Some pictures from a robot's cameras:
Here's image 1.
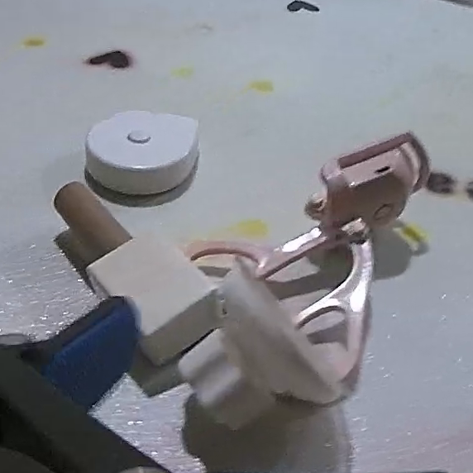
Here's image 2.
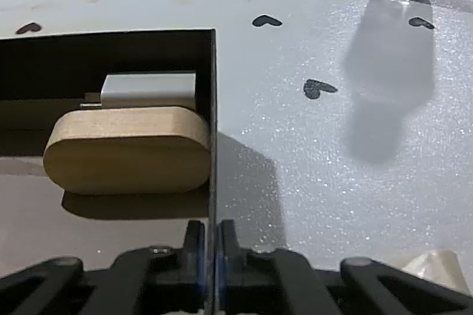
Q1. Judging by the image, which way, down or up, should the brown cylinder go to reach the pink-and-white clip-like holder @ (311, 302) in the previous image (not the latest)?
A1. down

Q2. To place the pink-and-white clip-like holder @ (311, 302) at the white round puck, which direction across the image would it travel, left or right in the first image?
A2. left

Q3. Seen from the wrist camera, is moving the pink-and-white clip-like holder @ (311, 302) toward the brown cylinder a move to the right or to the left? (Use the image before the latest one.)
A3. left

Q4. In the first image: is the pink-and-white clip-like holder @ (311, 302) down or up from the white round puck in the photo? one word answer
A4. down

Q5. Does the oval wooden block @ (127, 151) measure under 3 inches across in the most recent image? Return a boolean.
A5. true

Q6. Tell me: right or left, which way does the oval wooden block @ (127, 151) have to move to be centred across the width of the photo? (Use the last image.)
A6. right

